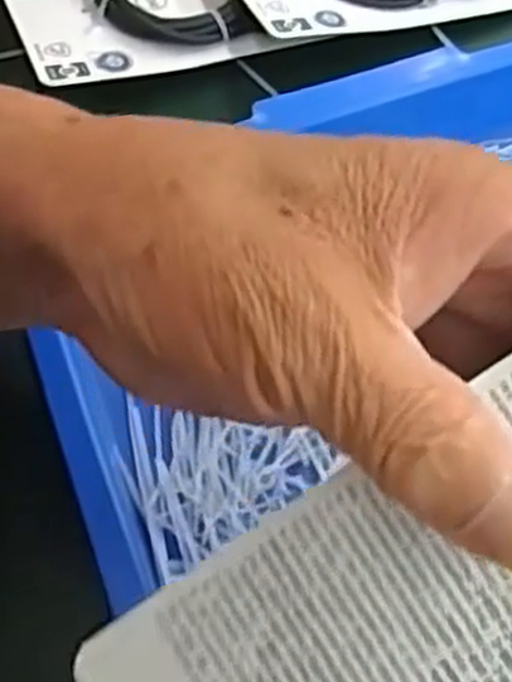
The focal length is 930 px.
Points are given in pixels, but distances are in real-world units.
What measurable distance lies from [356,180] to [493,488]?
0.208 feet

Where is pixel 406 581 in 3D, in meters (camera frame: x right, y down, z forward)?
(0.030, 0.046, 0.192)

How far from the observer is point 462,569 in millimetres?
189

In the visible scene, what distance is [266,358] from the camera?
0.566ft

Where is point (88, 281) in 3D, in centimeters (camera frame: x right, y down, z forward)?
(-3.2, -1.2, 18.8)

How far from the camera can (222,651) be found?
20.0 centimetres

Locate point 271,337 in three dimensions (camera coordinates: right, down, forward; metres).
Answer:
(0.003, -0.001, 0.171)

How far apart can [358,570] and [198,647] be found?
0.117 ft

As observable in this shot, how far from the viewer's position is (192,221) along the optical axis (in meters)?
0.180

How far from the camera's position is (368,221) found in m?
0.181

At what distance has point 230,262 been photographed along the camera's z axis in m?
0.174

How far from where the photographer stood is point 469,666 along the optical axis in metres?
0.190

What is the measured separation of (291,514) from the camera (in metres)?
0.196

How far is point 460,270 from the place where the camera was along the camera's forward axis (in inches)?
7.34
